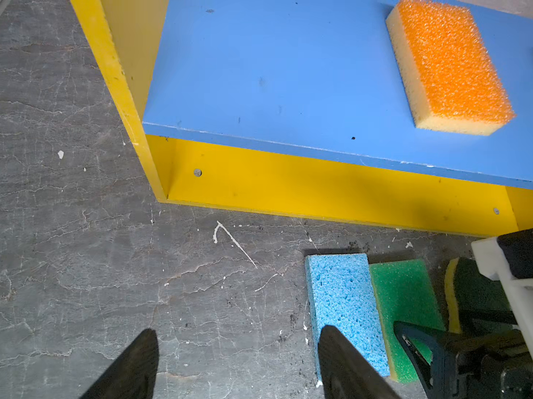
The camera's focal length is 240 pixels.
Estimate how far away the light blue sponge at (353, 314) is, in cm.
27.9
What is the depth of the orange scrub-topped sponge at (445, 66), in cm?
19.5
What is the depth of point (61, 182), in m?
0.281
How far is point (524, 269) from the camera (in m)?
0.173
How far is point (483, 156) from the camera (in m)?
0.197
